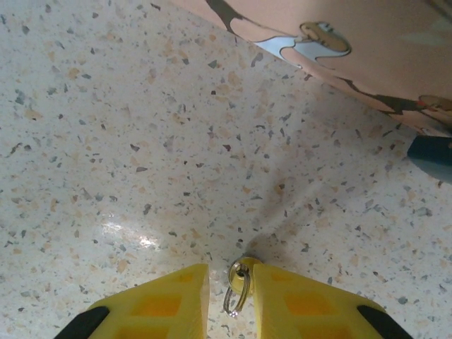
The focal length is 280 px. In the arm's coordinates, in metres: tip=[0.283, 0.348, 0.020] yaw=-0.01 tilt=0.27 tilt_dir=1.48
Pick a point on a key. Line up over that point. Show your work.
Key: pixel (239, 286)
Where the gripper would land: (230, 262)
Gap right in the image ≈ 0.003 m
Gap up in the image ≈ -0.008 m
Image right, in the arm's axes = (cos(yaw), sin(yaw)) = (cos(-0.01), sin(-0.01)) = (1.000, -0.010)
Image up, in the arm's axes = (-sin(yaw), cos(yaw)) = (0.010, 1.000)
Move = gap right · image right + gap up · image up = 0.003 · (1.000, -0.010) + (-0.008) · (0.010, 1.000) = (0.003, -0.008) m
New position = tip + move = (0.283, 0.348) + (0.003, -0.008) = (0.286, 0.340) m
Distance to move = √(0.003² + (-0.008)²) = 0.009 m
Lined up to begin with (within 0.02 m)? 0.009 < 0.02, so yes
